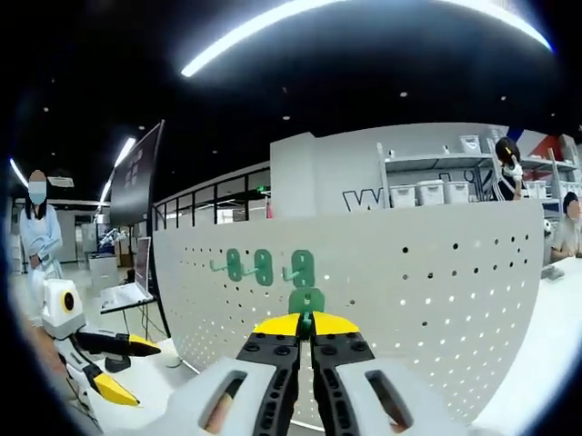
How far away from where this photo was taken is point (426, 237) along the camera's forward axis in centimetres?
14.9

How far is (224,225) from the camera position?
25.2 cm

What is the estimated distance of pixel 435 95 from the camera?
1.639 m

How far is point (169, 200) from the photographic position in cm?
498.7

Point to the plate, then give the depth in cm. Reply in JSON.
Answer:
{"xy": [409, 282], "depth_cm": 15.5}

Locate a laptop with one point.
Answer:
[127,295]

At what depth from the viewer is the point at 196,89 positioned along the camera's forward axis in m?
1.648

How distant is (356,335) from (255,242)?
0.566 feet

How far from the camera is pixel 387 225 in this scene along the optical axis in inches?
6.51

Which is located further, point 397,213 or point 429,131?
point 429,131

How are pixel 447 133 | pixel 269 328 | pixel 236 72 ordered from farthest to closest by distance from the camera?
1. pixel 447 133
2. pixel 236 72
3. pixel 269 328

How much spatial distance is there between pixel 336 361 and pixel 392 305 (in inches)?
5.04

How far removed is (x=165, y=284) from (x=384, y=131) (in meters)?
3.014

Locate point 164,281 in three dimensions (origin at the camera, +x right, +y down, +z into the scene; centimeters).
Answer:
(-32.8, 13.8, 35.8)

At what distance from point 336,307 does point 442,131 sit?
3.129 metres

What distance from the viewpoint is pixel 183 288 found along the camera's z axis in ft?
1.026

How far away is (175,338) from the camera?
35.7 centimetres

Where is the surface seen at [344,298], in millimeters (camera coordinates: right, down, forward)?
(43, 76, 182)

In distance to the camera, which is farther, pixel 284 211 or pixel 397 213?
pixel 284 211

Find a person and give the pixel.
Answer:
[36, 241]
